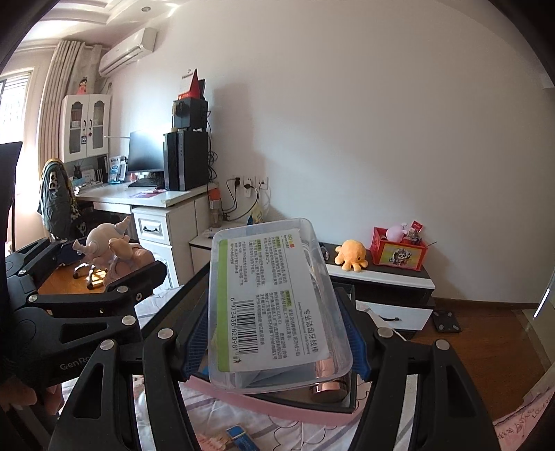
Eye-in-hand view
Q: Check whether the width of the printed label seen at 270,324 is under 0.9 inches. True or false?
A: False.
